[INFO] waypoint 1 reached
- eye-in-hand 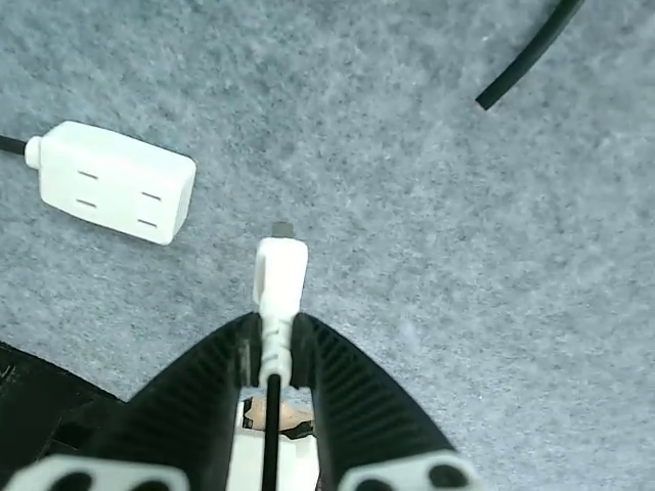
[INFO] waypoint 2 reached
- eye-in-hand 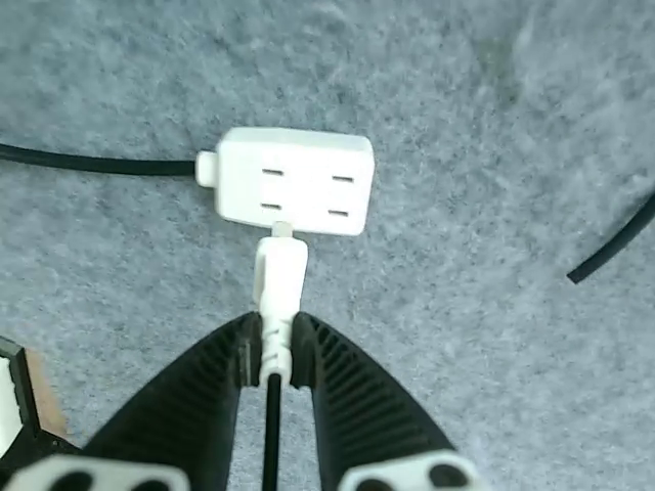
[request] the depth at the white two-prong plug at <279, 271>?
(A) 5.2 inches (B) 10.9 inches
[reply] A
